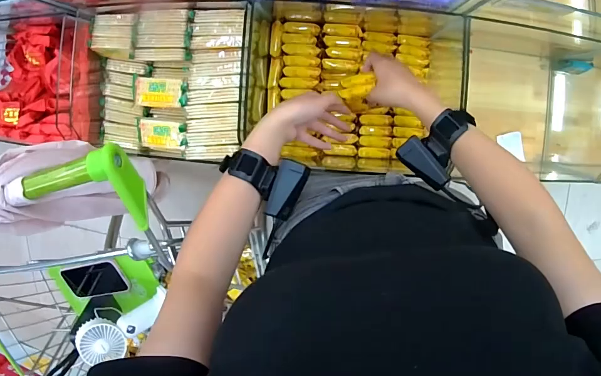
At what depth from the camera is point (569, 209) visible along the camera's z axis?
4.045ft

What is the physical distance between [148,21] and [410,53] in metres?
0.448

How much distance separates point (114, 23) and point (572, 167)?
0.938m

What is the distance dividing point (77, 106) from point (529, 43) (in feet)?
2.935

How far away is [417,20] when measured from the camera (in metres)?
0.625

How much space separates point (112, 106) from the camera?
24.00 inches

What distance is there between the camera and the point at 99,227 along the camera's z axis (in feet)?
5.209

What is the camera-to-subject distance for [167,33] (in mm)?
521

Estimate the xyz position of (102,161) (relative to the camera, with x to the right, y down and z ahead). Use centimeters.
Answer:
(-18.8, -1.9, 33.1)

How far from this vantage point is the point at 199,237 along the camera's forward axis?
1.247ft

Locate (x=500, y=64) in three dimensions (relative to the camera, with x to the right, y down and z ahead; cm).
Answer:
(40.5, -24.0, 67.7)

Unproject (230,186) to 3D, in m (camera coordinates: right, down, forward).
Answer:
(-0.075, 0.000, 0.413)

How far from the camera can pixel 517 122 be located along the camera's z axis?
702mm

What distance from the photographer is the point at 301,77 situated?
616 mm

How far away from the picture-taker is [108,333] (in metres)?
0.543
